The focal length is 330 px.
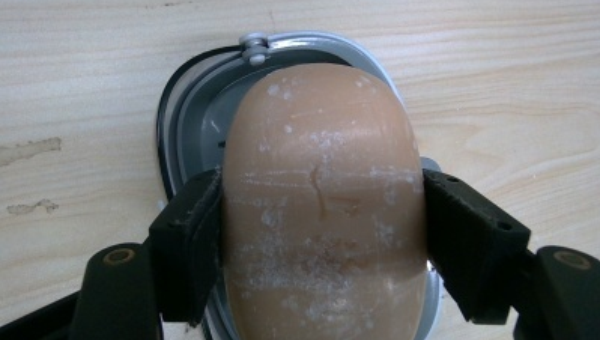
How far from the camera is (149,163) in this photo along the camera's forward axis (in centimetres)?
15.0

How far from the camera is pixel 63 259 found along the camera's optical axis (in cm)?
14.1

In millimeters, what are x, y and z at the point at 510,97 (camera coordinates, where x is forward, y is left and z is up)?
(197, -126, 44)

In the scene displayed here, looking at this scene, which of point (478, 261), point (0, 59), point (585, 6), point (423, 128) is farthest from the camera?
point (585, 6)

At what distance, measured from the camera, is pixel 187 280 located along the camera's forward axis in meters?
0.07

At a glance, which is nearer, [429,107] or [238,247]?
[238,247]

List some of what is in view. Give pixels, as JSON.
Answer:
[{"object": "grey soap dish", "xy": [200, 119]}]

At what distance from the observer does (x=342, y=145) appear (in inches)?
3.30

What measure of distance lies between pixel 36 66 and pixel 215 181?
4.55 inches

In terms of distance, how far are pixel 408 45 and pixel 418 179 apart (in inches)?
4.73

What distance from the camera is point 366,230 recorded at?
0.272ft

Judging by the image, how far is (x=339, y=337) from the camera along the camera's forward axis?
79 millimetres

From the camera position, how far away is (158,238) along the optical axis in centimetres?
6.8

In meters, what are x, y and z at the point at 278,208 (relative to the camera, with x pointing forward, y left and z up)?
(0.082, 0.005, -0.010)

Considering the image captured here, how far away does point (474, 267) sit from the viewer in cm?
7.4

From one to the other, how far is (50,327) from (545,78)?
26.0cm

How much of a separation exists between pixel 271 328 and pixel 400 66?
0.500 ft

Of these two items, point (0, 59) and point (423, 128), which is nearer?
point (0, 59)
